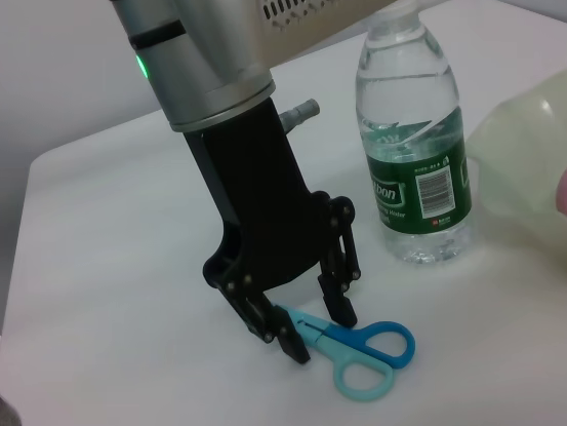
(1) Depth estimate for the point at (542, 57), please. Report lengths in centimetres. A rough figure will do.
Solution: 60
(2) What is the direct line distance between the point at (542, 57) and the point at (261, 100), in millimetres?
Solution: 430
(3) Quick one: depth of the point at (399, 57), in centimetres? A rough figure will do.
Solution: 34
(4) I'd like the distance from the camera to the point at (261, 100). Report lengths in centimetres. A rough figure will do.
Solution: 27
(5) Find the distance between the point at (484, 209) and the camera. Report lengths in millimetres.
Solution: 435
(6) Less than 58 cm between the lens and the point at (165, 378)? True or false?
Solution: true
